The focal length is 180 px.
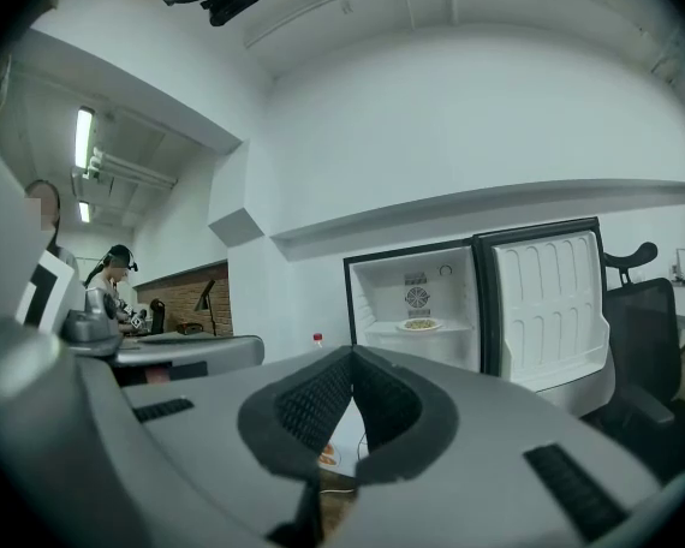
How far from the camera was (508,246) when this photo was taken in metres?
0.337

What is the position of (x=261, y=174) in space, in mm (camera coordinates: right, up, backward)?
(-499, 590, -962)

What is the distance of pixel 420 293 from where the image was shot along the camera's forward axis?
0.669 meters

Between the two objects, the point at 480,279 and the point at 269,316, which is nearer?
the point at 480,279

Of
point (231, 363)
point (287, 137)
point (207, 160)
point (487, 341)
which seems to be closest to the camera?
point (231, 363)

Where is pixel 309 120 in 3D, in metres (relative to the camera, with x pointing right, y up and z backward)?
(-0.221, 0.949, -0.908)

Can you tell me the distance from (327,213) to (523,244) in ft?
2.554

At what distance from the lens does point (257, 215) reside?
940 millimetres

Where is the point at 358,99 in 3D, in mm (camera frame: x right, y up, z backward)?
(80, 1010, -783)

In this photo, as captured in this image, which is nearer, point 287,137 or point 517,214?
point 517,214

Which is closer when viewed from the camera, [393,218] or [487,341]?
[487,341]

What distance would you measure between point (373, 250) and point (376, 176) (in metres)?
0.365

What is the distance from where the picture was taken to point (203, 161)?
1.522 metres

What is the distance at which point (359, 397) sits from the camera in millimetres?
98

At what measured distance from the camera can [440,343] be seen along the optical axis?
62.4 cm

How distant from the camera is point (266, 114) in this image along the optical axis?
106.6 centimetres

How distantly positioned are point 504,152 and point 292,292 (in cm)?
133.7

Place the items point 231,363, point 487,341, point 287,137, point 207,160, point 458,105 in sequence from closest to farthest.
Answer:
point 231,363 → point 487,341 → point 458,105 → point 287,137 → point 207,160

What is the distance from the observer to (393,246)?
34.12 inches

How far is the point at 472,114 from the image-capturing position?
552 mm

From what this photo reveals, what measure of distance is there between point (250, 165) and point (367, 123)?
0.698 meters

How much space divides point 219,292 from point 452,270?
5.459 feet

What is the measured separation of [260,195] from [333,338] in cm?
92.1
